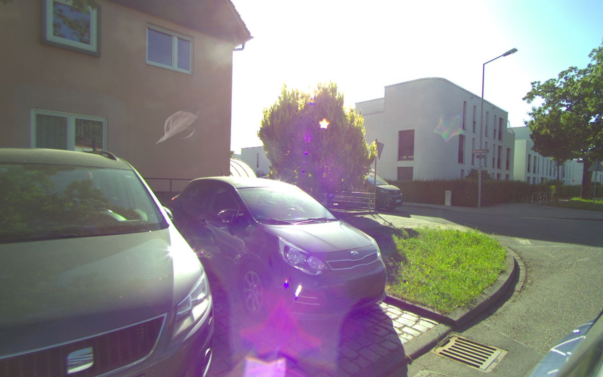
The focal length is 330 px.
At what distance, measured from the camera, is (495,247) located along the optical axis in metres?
7.05

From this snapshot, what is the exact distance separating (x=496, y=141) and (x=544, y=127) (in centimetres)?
985

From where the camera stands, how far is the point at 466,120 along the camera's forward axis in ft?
91.3

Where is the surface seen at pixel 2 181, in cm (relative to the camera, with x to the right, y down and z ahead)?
(-265, -6, 287)

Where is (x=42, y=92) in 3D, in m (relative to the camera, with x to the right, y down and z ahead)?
(-6.99, -2.49, 8.73)

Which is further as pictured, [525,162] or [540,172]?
[540,172]

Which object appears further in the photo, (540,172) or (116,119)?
(540,172)

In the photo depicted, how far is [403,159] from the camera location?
1040 inches

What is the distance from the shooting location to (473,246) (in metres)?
7.44

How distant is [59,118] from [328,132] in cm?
813

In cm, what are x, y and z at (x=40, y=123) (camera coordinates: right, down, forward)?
(-716, -173, 891)

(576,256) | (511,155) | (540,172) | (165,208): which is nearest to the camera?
(165,208)

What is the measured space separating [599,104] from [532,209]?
15737 mm

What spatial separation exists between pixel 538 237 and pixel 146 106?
12386mm

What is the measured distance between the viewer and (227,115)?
41.1ft

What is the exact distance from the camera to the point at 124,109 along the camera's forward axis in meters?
10.1

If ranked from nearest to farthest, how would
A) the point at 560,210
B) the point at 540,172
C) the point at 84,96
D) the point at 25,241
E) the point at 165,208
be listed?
the point at 25,241 → the point at 165,208 → the point at 84,96 → the point at 560,210 → the point at 540,172

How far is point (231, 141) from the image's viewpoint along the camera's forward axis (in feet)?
41.5

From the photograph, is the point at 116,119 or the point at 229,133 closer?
the point at 116,119

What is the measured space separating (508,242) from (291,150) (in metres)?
6.90

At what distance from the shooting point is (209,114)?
39.5 feet

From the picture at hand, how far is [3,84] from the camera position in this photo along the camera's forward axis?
821 centimetres

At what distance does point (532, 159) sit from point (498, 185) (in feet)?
91.6
